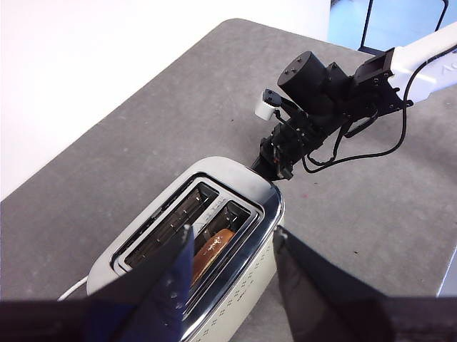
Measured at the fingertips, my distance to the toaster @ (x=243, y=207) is twenty-eight centimetres.
